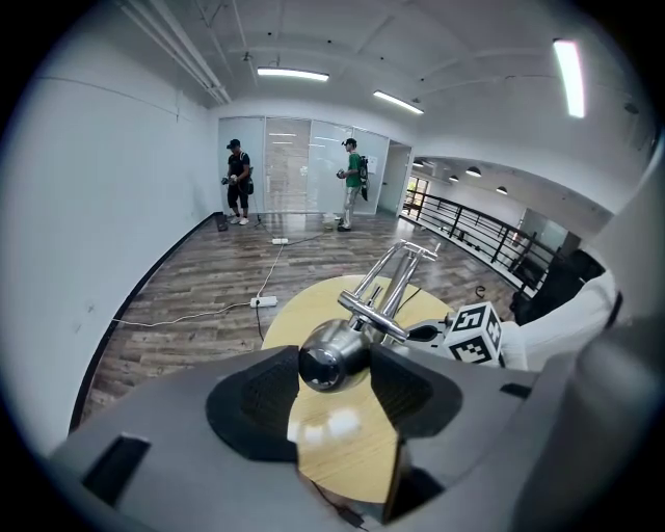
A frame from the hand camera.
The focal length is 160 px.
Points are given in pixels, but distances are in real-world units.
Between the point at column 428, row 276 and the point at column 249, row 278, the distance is two hundred thirty-six centimetres.
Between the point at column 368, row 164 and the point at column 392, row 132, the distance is one hundred thirty centimetres.
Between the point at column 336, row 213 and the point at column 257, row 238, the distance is two hundred seventy-three centimetres.
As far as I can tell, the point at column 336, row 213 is four hundred fifty-nine centimetres from the camera.
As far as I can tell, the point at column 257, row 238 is two hundred fifty-one centimetres from the camera.
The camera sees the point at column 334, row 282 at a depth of fifty-six centimetres.
